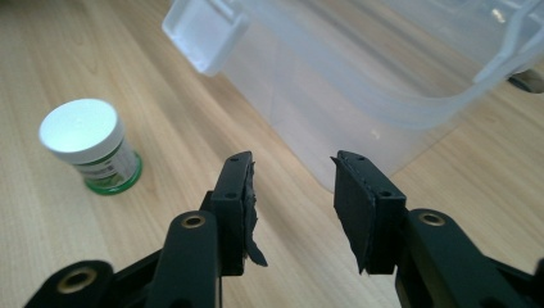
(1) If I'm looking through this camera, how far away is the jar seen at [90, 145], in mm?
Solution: 152 millimetres
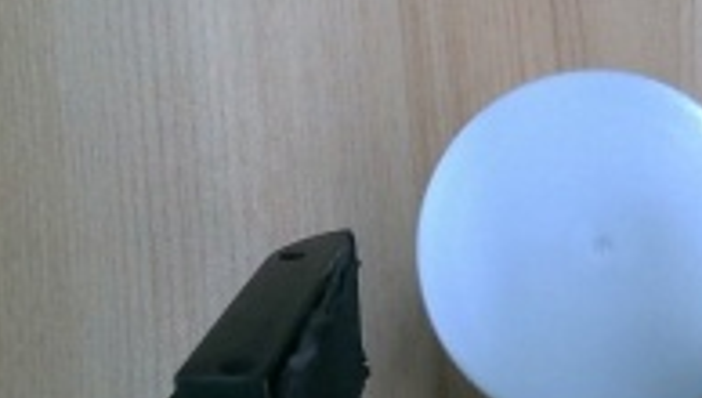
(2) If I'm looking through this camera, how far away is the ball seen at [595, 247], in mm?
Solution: 83 millimetres
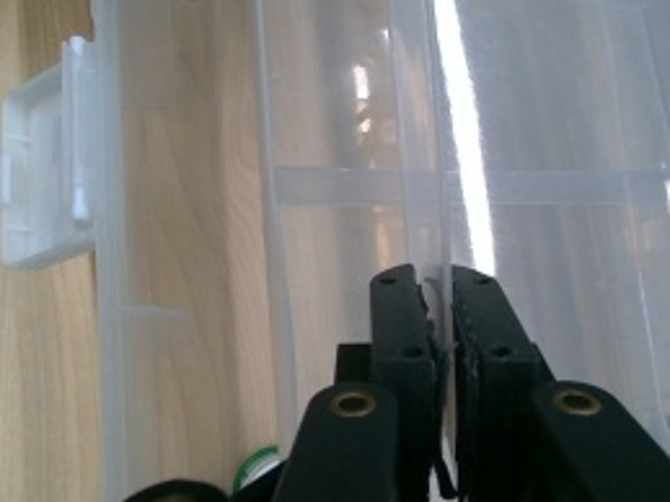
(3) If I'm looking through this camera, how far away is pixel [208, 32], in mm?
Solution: 312 millimetres
